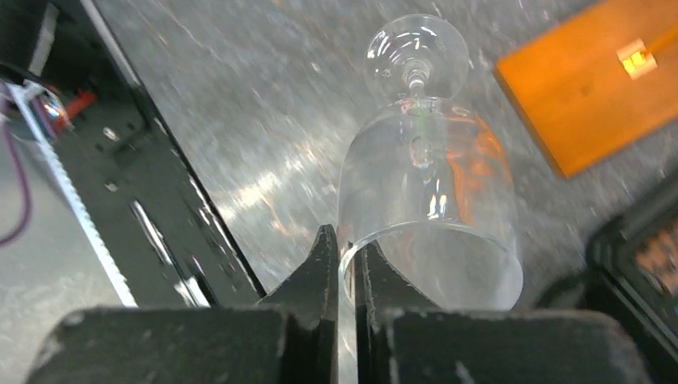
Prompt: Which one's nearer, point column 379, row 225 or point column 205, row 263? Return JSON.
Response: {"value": "point column 379, row 225"}

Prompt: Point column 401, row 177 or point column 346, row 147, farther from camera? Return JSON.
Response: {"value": "point column 346, row 147"}

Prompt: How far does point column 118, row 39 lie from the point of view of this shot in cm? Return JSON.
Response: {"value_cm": 43.5}

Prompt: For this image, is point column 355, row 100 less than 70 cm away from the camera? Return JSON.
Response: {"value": true}

